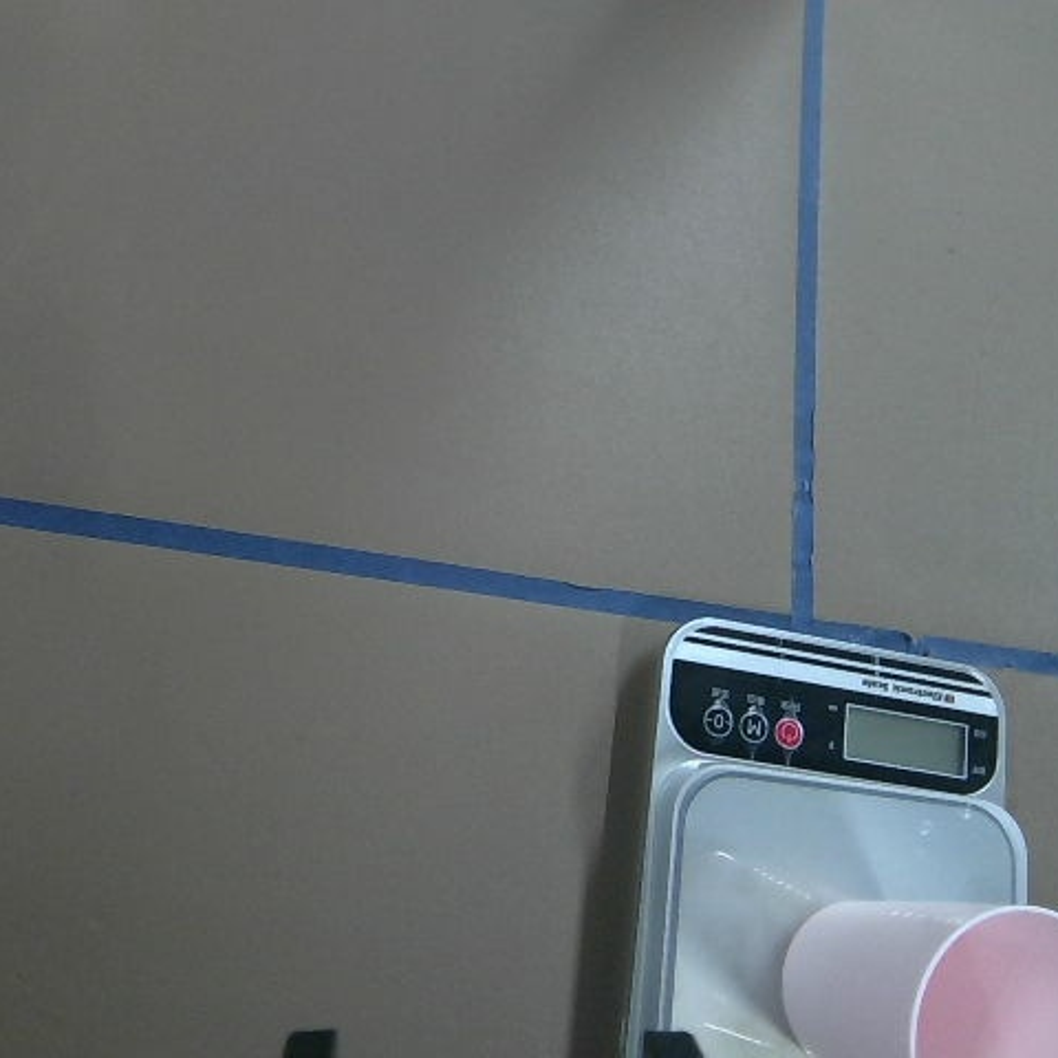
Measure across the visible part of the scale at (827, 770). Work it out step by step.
Real span ≈ 14.7 cm
Edges: (645, 836), (1025, 874)
Span in pixels = √((1025 − 645)² + (874 − 836)²) = 382 px
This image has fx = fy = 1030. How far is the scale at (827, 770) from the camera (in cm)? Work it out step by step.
Depth = focal length × real span ÷ span in pixels = 1030 × 14.7 ÷ 382 = 39.6 cm
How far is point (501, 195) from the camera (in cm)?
43.3
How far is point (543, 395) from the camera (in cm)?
42.0
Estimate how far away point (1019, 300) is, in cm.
47.6
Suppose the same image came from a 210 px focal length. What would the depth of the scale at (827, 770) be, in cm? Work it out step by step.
Depth = focal length × real span ÷ span in pixels = 210 × 14.7 ÷ 382 = 8.1 cm
